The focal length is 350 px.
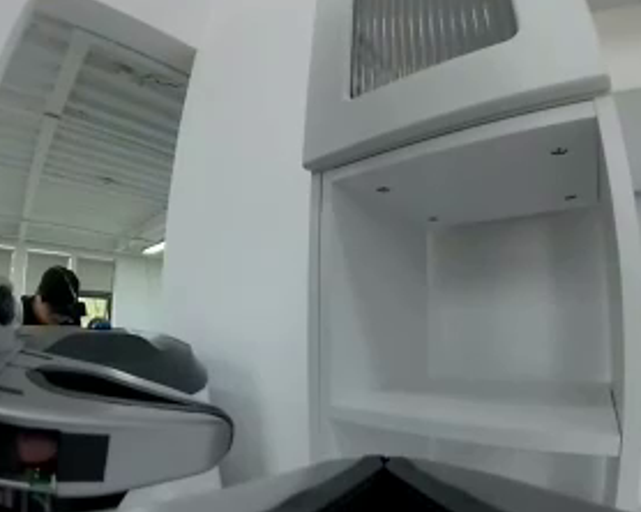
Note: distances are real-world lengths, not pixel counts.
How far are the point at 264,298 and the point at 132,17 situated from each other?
1.386 meters

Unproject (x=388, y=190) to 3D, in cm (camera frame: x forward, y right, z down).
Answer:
(37.9, 7.3, -7.4)

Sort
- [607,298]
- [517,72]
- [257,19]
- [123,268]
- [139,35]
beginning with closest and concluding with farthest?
[517,72] < [607,298] < [257,19] < [139,35] < [123,268]

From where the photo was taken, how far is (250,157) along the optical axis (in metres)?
0.985

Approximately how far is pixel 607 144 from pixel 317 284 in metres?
0.284

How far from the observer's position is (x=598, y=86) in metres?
0.189

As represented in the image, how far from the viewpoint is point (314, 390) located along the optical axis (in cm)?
33.8

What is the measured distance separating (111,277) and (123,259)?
352 mm

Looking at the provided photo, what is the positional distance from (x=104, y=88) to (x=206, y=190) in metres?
1.551

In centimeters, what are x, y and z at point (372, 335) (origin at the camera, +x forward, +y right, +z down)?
(38.5, 5.8, 9.0)

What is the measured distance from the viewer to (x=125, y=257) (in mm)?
5583

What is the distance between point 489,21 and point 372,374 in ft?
1.227

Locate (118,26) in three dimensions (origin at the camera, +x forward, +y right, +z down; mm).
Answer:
(1339, -903, -994)

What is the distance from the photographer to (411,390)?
1.245 ft

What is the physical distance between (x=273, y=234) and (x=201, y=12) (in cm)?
141.7

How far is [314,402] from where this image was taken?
1.105ft

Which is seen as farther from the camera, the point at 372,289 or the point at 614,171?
the point at 372,289

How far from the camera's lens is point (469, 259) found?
49.5 cm

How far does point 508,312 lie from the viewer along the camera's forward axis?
0.442m

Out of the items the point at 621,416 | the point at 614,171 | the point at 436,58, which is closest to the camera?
the point at 621,416

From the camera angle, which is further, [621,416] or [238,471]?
[238,471]

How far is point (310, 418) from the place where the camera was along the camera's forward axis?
13.28 inches

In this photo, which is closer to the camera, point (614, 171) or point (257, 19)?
point (614, 171)
